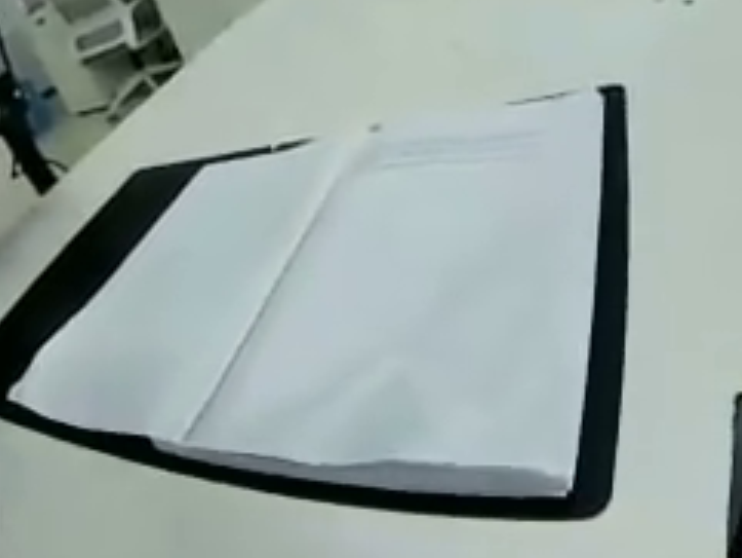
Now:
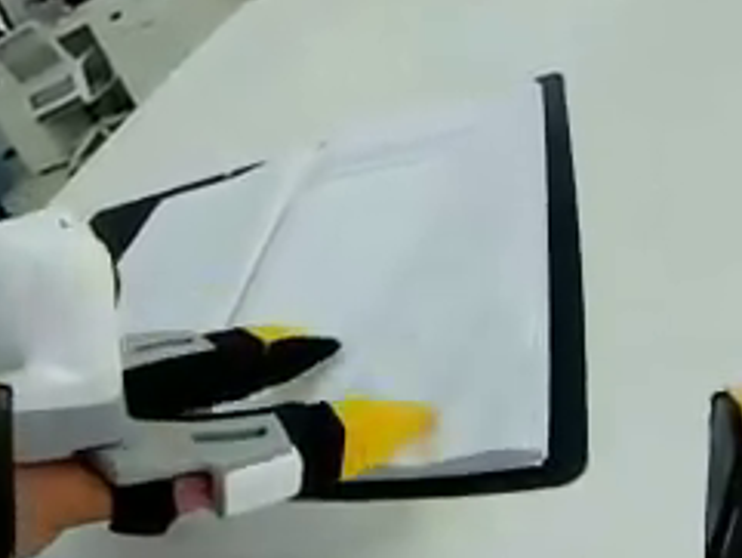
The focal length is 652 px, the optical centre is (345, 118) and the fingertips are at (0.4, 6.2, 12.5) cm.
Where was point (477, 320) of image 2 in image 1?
[517, 334]
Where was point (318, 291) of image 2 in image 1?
[360, 282]
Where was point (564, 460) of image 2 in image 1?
[589, 494]
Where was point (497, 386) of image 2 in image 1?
[532, 401]
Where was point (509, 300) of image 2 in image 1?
[551, 317]
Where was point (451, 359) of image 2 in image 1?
[488, 371]
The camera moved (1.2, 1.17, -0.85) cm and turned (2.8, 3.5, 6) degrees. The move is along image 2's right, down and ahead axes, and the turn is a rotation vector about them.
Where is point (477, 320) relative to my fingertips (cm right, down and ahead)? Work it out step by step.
Match in image 1: (517, 334)
Lens distortion: too large to triangulate
Depth ≈ 28.4 cm
Right of the camera ≈ 6.0 cm
Down from the camera ≈ 9.2 cm
Offset = (right, down, depth) - fingertips = (6.0, 9.2, 28.4) - (0.4, 6.2, 12.5) = (5.6, 3.0, 15.9) cm
If I closed now, would that point be between the fingertips? no
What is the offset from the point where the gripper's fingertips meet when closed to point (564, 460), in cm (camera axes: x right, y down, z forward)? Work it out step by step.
Match in image 1: (589, 494)
Lens distortion: too large to triangulate
Depth ≈ 21.0 cm
Right of the camera ≈ 8.2 cm
Down from the camera ≈ 12.8 cm
Offset = (right, down, depth) - fingertips = (8.2, 12.8, 21.0) - (0.4, 6.2, 12.5) = (7.8, 6.6, 8.5) cm
If I closed now, would that point be between the fingertips? no
